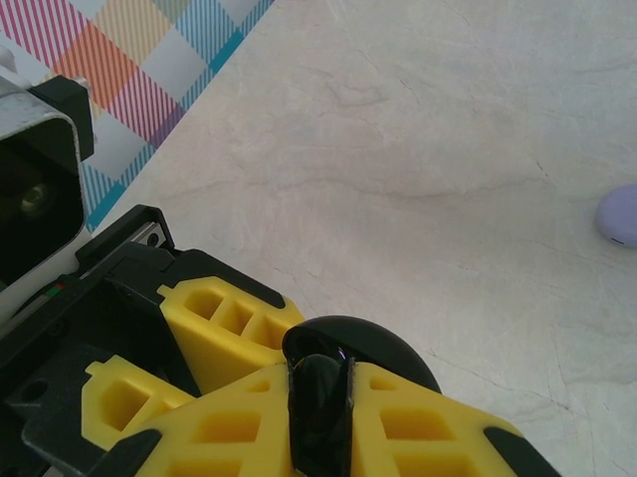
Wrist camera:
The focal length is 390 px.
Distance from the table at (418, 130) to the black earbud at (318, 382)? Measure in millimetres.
387 millimetres
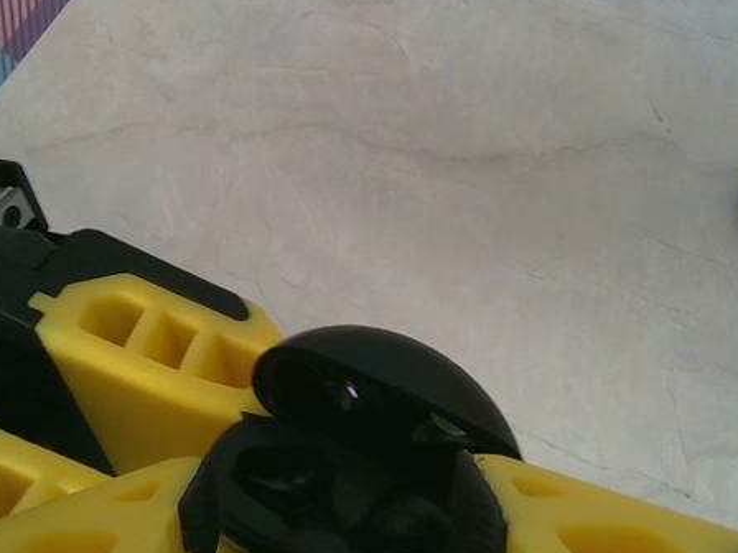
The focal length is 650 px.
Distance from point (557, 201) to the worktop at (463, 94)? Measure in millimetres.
97 millimetres
